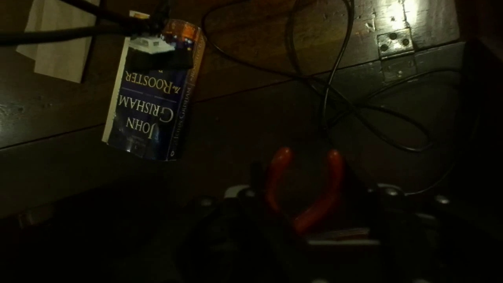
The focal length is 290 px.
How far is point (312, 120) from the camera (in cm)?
40.0
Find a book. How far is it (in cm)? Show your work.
Location: (152, 92)
Endpoints: (138, 156), (170, 19)
Apparent span = √((170 - 138)² + (156 - 19)²) = 141 px
True span ≈ 18.9 cm
Depth = focal length · true span / apparent span = 290 · 18.9 / 141 = 38.9 cm
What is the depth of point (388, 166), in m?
0.390
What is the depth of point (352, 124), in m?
0.392
